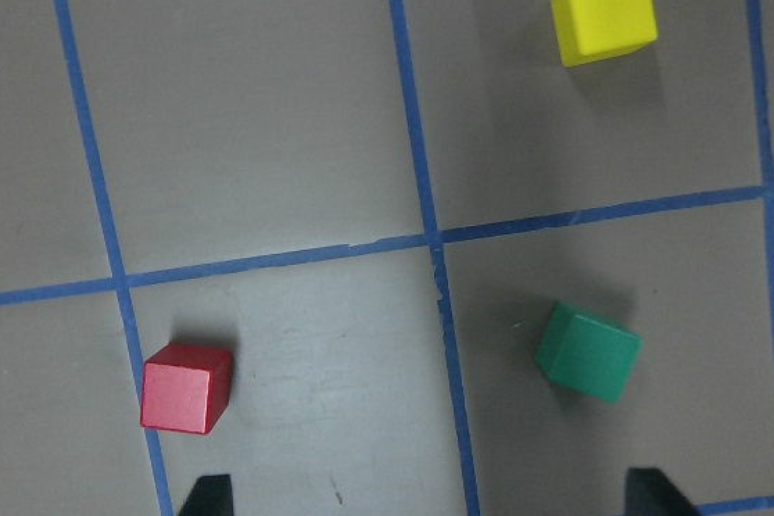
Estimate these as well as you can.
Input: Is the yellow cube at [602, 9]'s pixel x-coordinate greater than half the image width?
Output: yes
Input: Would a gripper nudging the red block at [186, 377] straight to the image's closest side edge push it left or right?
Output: left
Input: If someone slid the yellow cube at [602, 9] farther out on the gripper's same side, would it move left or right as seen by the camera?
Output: right
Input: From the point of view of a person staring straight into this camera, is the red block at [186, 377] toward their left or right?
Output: right
